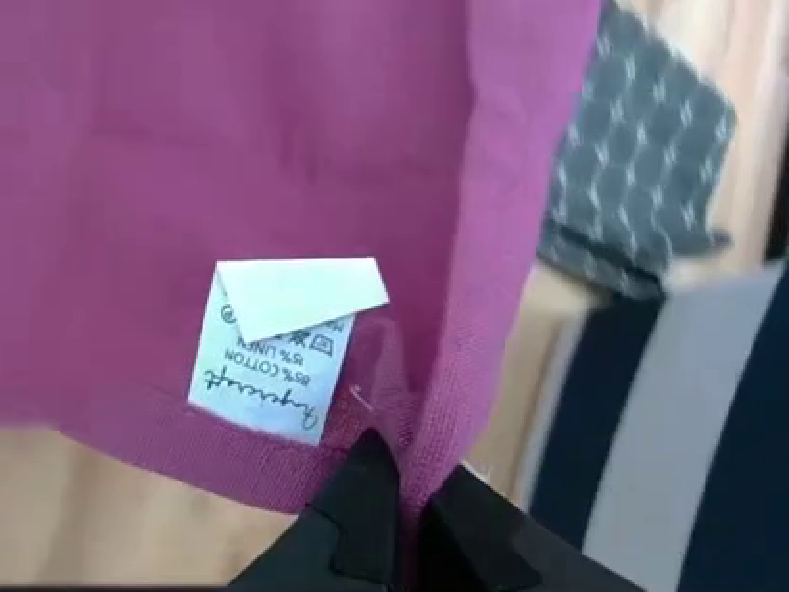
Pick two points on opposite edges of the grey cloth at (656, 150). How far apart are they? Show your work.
Physical size ≈ 18.1 cm
Endpoints: (612, 289), (685, 62)
Size in pixels = √((685 − 612)² + (289 − 62)²) = 238 px
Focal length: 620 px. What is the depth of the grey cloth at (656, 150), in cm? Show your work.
Distance = focal length × physical size / size in pixels = 620 × 18.1 / 238 = 47.2 cm
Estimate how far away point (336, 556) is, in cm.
6.3
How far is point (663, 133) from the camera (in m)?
0.46
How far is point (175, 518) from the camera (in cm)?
32.0
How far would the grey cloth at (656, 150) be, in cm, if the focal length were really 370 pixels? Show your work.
Distance = focal length × physical size / size in pixels = 370 × 18.1 / 238 = 28.1 cm
